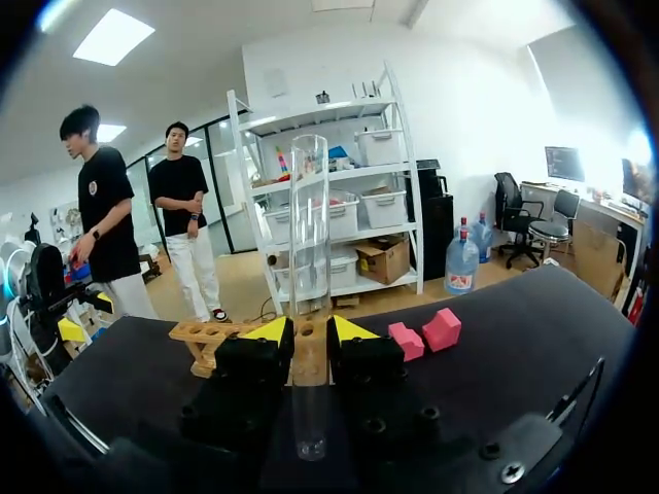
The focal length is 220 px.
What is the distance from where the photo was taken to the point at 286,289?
165.8 cm

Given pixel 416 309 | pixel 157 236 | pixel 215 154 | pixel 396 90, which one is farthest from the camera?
pixel 157 236

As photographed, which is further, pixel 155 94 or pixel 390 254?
pixel 155 94

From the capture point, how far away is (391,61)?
4.623ft

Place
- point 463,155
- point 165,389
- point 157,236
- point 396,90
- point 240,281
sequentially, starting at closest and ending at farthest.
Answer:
1. point 165,389
2. point 396,90
3. point 463,155
4. point 240,281
5. point 157,236

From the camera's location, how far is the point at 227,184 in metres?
3.254

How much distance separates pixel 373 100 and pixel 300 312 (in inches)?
58.42

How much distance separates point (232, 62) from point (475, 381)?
118.64 inches

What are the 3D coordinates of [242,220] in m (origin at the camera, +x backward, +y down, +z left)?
(-3.429, -0.304, 1.203)

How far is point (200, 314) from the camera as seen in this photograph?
155.6 cm

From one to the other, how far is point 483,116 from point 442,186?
0.981 m

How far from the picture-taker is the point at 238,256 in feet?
11.132

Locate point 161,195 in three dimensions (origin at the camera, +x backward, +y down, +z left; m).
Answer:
(-1.323, -0.336, 1.173)

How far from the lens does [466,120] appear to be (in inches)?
57.92

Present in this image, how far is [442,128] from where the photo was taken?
5.098 ft

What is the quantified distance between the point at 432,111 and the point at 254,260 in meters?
2.878

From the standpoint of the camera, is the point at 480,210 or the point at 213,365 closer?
the point at 213,365

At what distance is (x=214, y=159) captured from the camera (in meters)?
3.137

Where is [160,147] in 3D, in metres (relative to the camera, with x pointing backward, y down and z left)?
(-3.117, -1.765, 2.994)

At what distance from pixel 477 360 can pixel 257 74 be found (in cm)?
230.0

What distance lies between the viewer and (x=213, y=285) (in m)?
1.726

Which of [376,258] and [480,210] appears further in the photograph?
[480,210]

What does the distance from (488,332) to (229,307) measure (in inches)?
82.65
